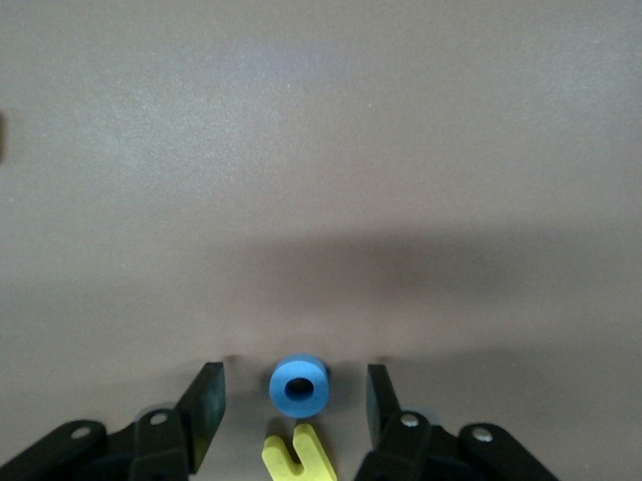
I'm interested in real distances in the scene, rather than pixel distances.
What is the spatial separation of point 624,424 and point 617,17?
170mm

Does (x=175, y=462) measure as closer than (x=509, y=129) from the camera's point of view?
Yes

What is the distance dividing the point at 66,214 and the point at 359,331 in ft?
0.435

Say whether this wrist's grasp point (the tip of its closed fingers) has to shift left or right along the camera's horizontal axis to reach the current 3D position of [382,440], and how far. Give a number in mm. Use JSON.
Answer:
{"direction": "right", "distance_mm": 27}

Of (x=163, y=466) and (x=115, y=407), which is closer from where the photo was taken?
(x=163, y=466)

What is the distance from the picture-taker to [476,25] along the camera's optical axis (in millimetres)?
151

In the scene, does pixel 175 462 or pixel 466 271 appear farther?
pixel 466 271

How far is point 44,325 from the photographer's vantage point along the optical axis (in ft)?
0.546

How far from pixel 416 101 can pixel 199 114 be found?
0.287 ft

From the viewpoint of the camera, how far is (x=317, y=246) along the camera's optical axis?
6.36 inches

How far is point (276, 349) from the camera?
167mm

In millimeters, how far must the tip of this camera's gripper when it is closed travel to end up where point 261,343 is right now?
23

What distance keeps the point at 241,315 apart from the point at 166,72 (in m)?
0.104

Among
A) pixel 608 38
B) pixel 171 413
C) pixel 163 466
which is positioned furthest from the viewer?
pixel 608 38

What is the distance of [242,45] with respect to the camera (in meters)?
0.153

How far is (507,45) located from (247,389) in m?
0.178

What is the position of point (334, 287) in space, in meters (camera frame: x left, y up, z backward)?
(-0.005, -0.019, -0.163)

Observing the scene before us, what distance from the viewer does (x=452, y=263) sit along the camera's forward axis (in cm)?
16.2

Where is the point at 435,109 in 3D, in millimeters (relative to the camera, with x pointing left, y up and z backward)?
(-45, 53, -155)

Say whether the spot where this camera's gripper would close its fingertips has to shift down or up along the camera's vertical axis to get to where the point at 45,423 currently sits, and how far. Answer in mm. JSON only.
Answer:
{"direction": "down", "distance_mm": 21}

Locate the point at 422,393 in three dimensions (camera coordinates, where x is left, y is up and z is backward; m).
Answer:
(-0.043, -0.066, -0.169)

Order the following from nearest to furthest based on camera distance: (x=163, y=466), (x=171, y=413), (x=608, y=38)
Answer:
1. (x=163, y=466)
2. (x=171, y=413)
3. (x=608, y=38)

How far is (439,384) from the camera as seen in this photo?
16.8 centimetres

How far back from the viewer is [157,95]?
0.155m

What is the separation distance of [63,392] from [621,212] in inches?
9.88

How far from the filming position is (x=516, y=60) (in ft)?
0.500

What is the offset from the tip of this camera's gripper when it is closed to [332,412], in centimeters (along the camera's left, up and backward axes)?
(-1.5, -1.5, -0.6)
